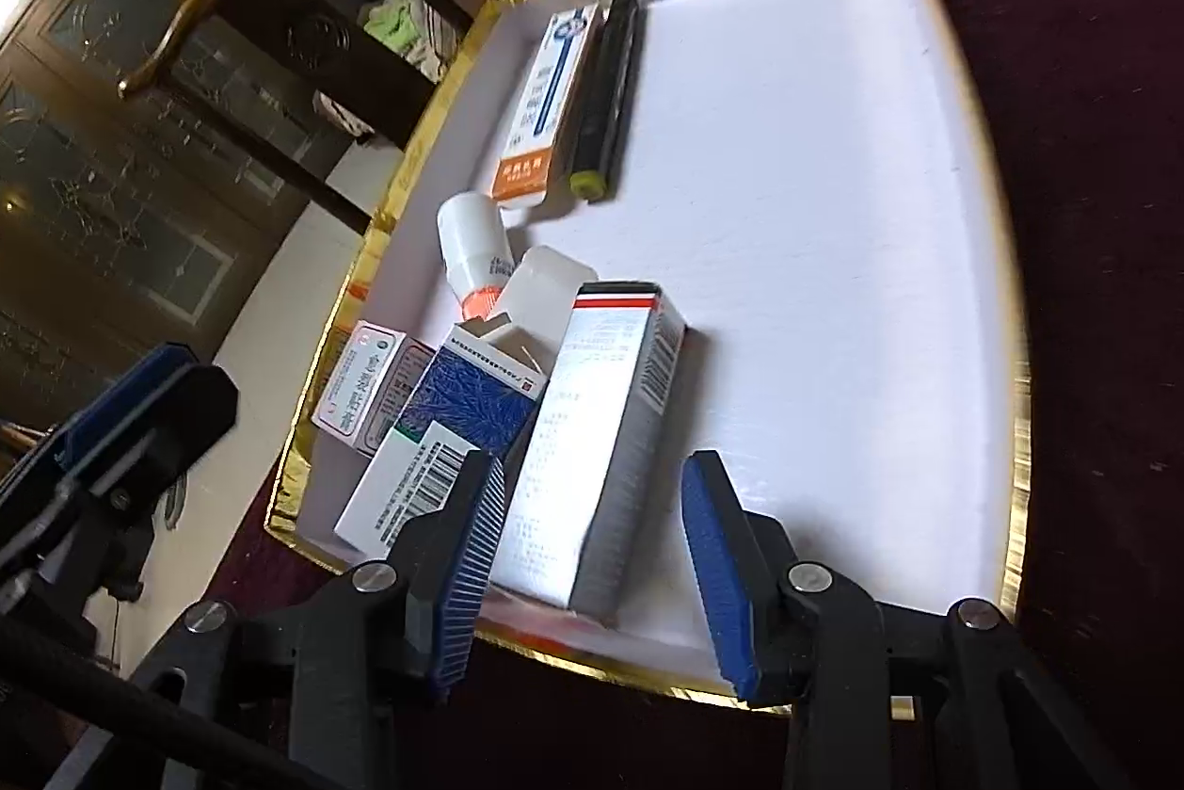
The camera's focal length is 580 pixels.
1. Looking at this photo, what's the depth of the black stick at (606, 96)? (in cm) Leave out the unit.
23.9
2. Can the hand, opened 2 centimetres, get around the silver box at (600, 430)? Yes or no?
No.
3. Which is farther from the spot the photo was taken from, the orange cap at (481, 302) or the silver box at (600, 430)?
orange cap
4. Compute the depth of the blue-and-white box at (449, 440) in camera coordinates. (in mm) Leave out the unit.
159
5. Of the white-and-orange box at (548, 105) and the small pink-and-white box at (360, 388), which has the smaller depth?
small pink-and-white box
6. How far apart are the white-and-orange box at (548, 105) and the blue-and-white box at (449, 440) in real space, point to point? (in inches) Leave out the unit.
6.1
